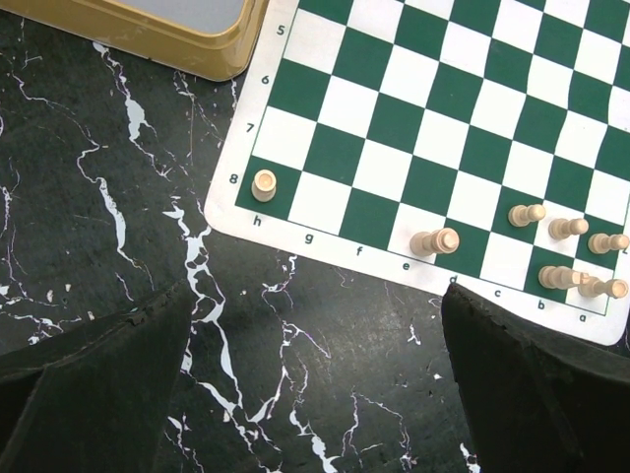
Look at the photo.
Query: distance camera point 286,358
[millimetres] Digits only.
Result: 291
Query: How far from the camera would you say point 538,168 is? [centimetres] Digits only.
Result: 32.6
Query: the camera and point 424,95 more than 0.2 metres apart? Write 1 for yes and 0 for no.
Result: 1
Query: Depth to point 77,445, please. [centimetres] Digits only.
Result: 8.1
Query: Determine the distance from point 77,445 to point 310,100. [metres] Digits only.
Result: 0.265
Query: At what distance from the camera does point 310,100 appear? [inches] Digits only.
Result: 11.9
